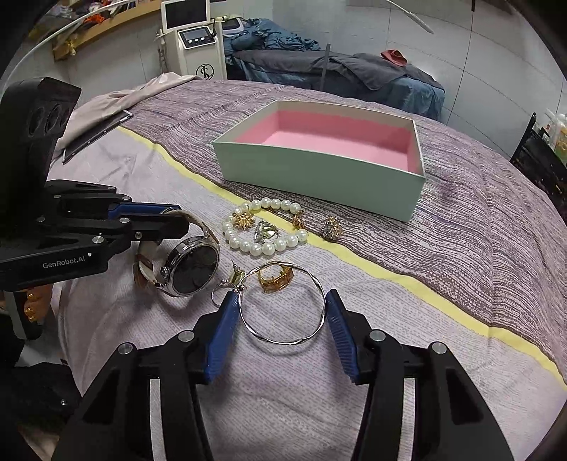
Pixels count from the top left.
Can you tell me which is farther away, pixel x=285, y=323 or the treatment bed at pixel x=337, y=71?
The treatment bed at pixel x=337, y=71

Please compute the straight-line distance between the pale green box at pixel x=319, y=174 and pixel x=162, y=176.
19.8 centimeters

Which is the more faraway one, the wristwatch at pixel x=193, y=268 or pixel x=162, y=176?
Pixel x=162, y=176

Report the depth value at pixel x=162, y=107.
42.1 centimeters

How far apart, point to point, are pixel x=162, y=107 and the treatment bed at pixel x=337, y=71?
67.8 centimeters

What's the distance to pixel x=382, y=342 from the camera position?
6.9 centimeters

